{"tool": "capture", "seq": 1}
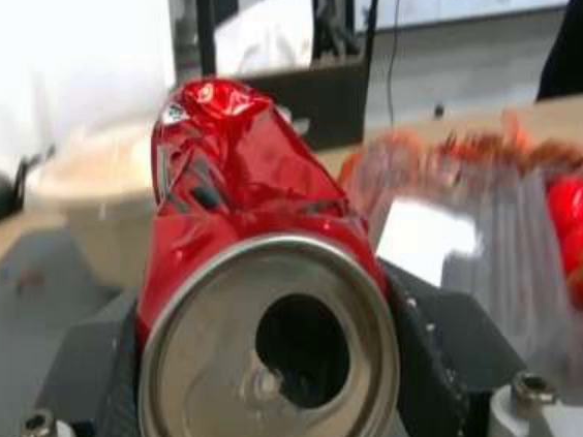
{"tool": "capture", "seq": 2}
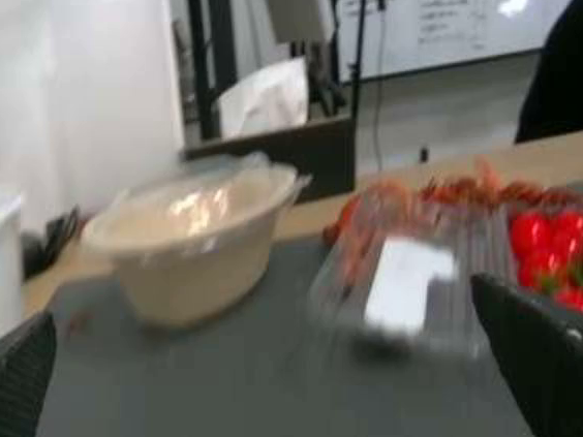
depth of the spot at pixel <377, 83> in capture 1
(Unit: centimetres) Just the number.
280.4
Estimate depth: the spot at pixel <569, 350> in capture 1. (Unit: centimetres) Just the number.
19.2
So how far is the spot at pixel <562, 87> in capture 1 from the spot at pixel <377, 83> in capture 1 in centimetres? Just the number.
106.2
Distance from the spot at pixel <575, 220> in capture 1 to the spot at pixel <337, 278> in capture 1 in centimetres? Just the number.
26.7
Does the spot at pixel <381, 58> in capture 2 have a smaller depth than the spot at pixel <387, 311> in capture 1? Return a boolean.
False
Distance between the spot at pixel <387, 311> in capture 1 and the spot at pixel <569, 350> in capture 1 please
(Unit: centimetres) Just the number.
12.1
